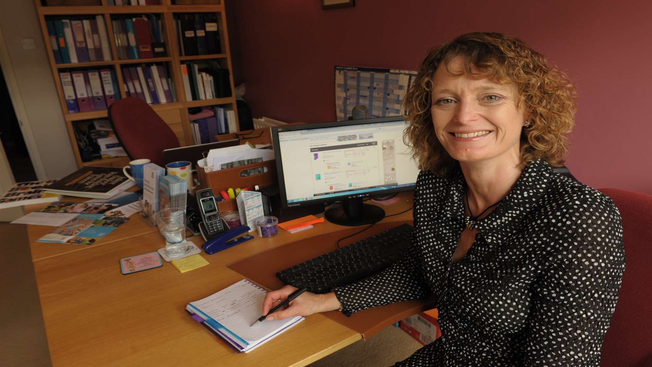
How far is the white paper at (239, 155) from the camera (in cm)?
170.6
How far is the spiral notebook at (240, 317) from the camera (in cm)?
111.3
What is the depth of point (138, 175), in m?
2.03
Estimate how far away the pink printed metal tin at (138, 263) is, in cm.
142.6
